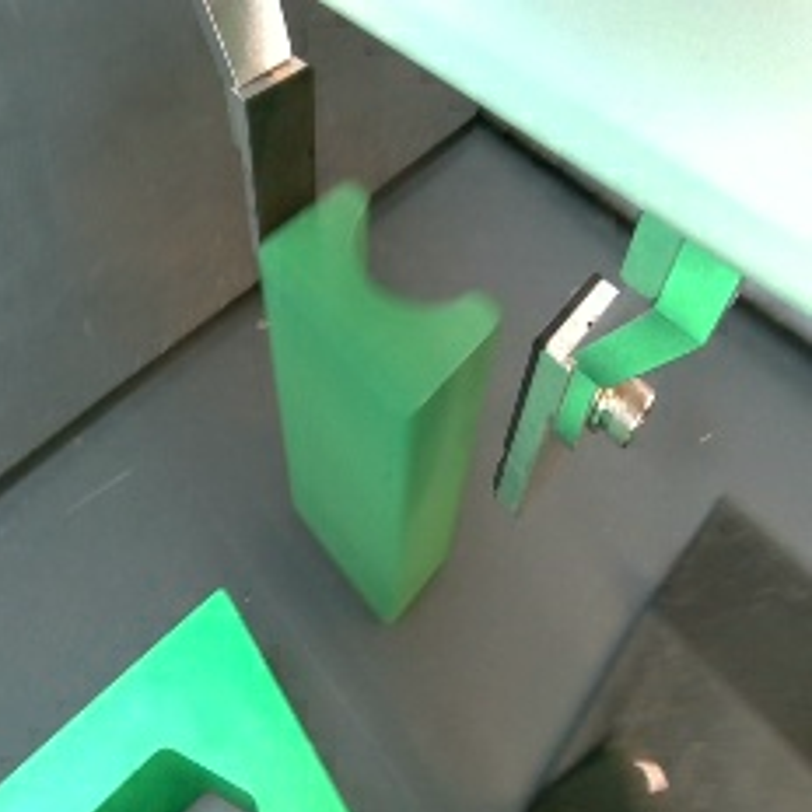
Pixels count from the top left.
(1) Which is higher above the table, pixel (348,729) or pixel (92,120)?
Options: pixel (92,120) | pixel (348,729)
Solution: pixel (92,120)
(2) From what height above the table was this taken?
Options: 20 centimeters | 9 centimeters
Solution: 20 centimeters
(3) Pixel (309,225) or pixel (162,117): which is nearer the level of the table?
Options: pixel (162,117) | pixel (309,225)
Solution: pixel (162,117)
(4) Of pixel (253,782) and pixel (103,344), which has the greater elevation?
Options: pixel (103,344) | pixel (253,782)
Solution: pixel (253,782)
